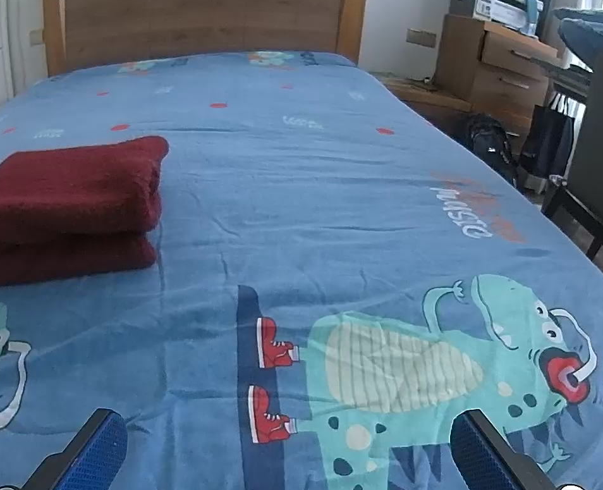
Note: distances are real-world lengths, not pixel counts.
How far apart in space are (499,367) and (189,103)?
2.852 ft

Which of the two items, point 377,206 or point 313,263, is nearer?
point 313,263

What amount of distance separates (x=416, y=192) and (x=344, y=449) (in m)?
0.42

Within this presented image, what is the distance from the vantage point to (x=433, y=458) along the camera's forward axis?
0.737 ft

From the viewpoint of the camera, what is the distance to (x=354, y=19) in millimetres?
1708

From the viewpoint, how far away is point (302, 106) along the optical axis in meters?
0.92

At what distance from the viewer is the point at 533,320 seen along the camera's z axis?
1.132 ft

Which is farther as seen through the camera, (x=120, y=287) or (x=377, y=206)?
(x=377, y=206)

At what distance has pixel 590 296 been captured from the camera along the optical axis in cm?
38.9

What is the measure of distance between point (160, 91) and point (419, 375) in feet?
3.39

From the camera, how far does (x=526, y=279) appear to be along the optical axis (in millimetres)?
403

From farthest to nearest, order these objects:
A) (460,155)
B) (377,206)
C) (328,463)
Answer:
(460,155)
(377,206)
(328,463)

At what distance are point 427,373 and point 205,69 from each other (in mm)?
1334

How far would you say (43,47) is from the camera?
1509mm

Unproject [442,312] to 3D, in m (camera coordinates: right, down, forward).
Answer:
(0.130, 0.059, 0.341)

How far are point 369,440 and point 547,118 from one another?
6.084 ft

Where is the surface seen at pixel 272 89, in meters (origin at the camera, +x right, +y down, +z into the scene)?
(-0.080, -0.442, 1.046)

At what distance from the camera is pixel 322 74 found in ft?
4.38

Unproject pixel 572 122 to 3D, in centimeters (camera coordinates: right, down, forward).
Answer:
(129.5, -64.1, 150.1)

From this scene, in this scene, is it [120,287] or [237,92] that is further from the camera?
[237,92]

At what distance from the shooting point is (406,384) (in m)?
0.28

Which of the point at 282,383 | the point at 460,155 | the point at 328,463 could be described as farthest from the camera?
the point at 460,155

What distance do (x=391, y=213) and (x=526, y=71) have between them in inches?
66.83
